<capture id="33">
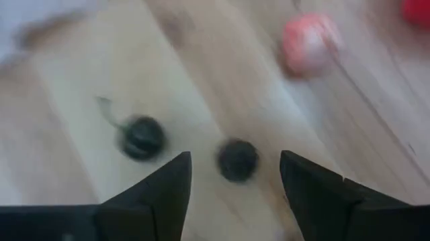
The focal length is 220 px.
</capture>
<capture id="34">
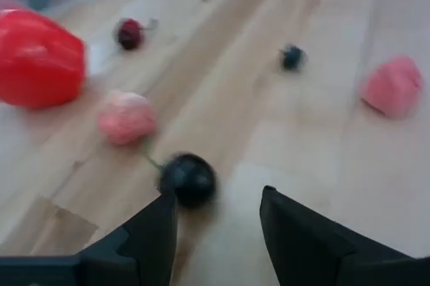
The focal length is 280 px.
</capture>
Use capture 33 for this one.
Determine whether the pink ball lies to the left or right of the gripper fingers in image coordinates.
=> right
